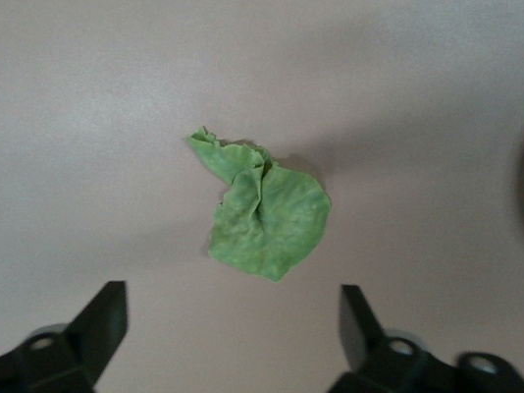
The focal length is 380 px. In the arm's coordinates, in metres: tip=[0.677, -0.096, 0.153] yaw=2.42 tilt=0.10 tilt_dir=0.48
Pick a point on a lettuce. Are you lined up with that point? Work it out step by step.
Lettuce: at (263, 217)
Where the gripper would land: (252, 204)
Gap right in the picture ≈ 0.009 m
Gap up in the picture ≈ -0.012 m
Picture right, in the arm's axes = (cos(yaw), sin(yaw)) = (cos(2.42), sin(2.42)) = (-0.751, 0.661)
Picture up, in the arm's axes = (-sin(yaw), cos(yaw)) = (-0.661, -0.751)
Move = gap right × picture right + gap up × picture up = 0.009 × (-0.751, 0.661) + (-0.012) × (-0.661, -0.751) = (0.001, 0.015) m
New position = tip + move = (0.677, -0.096) + (0.001, 0.015) = (0.678, -0.081) m
Distance to move = √(0.001² + 0.015²) = 0.015 m
Lined up (within 0.02 m)? 0.015 < 0.02, so yes
